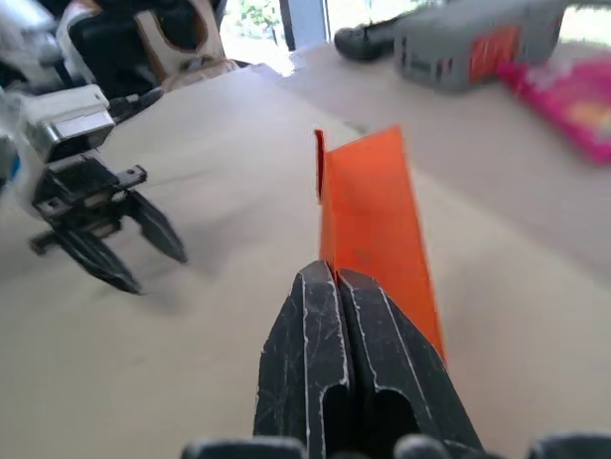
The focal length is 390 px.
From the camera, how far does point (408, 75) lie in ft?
1.619

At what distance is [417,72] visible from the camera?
0.489 metres

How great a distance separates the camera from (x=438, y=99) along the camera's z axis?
1.389 ft

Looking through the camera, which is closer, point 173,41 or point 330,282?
point 330,282

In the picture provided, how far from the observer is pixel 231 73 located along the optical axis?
2.143ft

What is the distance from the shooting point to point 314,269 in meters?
0.092

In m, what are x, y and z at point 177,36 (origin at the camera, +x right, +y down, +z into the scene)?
(-0.339, -0.512, 1.023)

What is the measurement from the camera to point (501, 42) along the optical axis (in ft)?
1.464

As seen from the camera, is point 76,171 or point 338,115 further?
point 338,115

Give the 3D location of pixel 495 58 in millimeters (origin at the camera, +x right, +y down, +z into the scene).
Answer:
(222, -201, 449)

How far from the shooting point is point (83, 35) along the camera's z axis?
0.978 metres

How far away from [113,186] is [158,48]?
90.8cm

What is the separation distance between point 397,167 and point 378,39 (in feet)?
1.674

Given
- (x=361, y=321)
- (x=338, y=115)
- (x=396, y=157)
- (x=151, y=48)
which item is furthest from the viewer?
(x=151, y=48)

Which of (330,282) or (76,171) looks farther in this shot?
(76,171)

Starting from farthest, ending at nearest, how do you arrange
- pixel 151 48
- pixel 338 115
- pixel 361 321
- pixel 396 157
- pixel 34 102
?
pixel 151 48 → pixel 338 115 → pixel 34 102 → pixel 396 157 → pixel 361 321

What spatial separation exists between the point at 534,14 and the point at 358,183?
1.543 ft

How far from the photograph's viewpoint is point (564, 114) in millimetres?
342

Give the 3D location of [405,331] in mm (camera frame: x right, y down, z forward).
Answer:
(18, 18, 68)

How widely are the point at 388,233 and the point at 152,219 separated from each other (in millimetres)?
204

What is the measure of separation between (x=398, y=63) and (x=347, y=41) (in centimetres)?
13.1

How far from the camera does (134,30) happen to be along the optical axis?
101.5 centimetres

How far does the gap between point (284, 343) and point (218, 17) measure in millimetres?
1185
